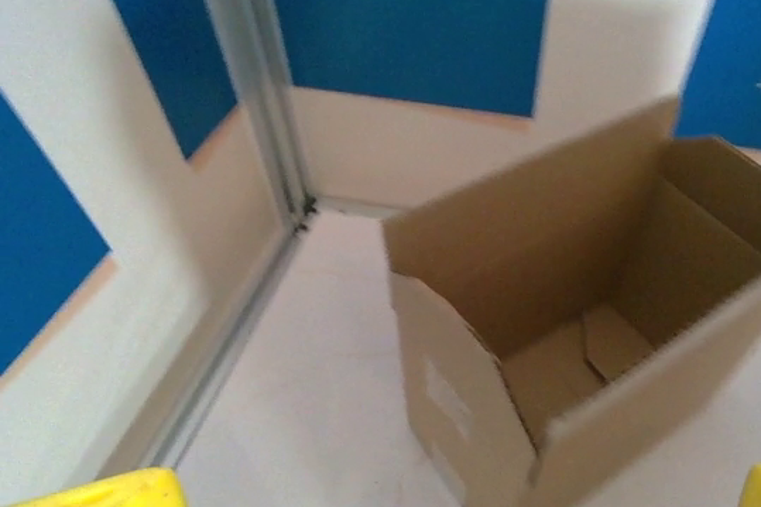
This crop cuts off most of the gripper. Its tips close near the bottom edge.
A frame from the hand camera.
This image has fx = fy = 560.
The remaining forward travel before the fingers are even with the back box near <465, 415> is 18 centimetres.
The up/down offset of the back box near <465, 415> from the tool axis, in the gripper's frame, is 12 centimetres down.
